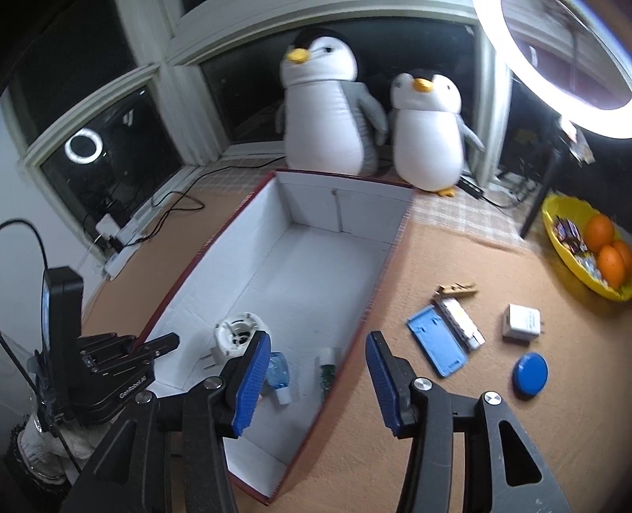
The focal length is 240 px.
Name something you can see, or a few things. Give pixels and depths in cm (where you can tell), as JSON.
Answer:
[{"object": "blue case", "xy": [437, 341], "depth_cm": 23.4}, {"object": "blue round lid", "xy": [530, 373]}, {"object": "ring light", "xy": [561, 67]}, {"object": "green-labelled tube", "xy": [327, 367], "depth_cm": 23.5}, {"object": "white strip", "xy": [460, 320], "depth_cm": 23.5}, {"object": "white charger", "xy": [521, 320], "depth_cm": 20.2}]

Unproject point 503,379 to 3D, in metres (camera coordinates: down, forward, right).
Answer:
(0.115, 0.191, 0.205)

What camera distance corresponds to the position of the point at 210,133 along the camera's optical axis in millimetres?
569

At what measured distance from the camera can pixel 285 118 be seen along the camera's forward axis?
38.4 cm

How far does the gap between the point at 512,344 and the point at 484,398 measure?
0.753 feet

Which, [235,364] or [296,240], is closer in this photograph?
[235,364]

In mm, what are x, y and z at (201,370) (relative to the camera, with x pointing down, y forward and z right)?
(121, 265, -146)

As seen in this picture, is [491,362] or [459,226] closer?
[491,362]

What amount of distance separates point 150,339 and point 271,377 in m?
0.132

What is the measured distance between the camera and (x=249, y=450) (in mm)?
202

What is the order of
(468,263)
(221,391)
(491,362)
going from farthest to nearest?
(468,263) → (491,362) → (221,391)

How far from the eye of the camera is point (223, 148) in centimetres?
62.5

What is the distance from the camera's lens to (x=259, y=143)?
1.930ft

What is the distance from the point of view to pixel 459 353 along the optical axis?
8.68 inches

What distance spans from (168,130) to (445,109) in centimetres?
68.9

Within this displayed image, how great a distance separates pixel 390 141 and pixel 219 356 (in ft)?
1.377

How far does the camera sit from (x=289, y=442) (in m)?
0.204

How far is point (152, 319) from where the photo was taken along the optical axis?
0.666ft
